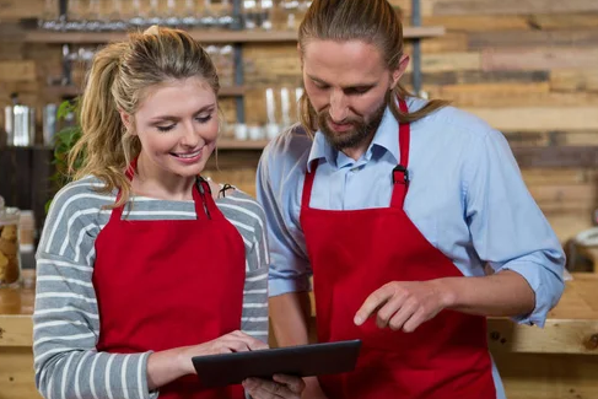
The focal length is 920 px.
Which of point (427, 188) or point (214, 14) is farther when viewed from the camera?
point (214, 14)

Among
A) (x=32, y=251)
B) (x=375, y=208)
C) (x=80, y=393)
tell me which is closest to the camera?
(x=80, y=393)

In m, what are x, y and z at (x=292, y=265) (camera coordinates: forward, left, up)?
(1.87, 0.01, -0.13)

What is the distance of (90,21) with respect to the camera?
453cm

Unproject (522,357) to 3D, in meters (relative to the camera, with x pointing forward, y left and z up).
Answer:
(2.06, -0.50, -0.36)

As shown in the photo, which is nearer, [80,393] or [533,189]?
[80,393]

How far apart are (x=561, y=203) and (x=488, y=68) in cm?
79

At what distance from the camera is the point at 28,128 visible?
459 cm

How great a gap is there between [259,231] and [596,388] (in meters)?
0.92

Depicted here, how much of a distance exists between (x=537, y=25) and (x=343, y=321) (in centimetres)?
333

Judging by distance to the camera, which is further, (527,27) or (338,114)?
(527,27)

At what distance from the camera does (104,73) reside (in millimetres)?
1611

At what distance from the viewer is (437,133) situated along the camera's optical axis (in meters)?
1.69

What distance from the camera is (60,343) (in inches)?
56.2

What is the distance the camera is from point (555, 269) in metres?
1.61

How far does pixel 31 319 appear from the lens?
1.96 metres

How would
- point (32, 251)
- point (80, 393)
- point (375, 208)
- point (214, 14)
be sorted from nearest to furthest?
point (80, 393) < point (375, 208) < point (32, 251) < point (214, 14)

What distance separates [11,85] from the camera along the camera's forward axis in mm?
4886

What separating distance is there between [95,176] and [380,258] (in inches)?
20.6

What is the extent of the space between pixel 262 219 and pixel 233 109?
3.22 metres

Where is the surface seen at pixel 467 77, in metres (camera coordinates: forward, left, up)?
(4.69, -0.86, 0.62)

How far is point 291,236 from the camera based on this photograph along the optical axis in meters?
1.84

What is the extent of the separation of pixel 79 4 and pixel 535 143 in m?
2.44
